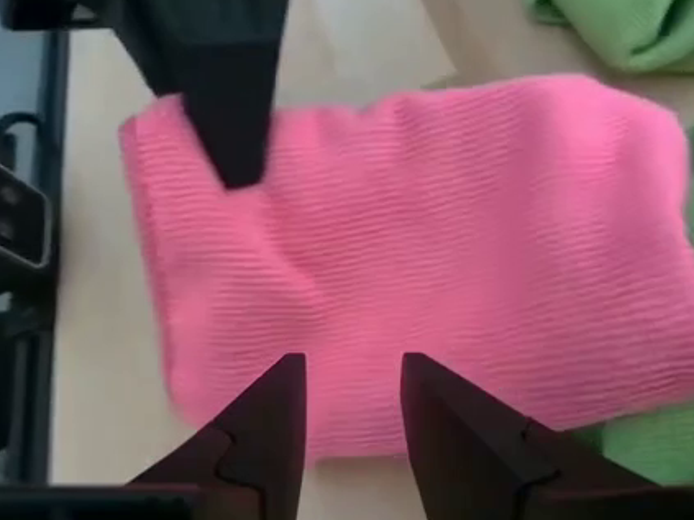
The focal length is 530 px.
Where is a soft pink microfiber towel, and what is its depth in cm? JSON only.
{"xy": [447, 255], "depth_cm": 13.1}
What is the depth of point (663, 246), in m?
0.109
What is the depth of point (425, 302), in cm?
13.0
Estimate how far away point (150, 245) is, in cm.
14.2
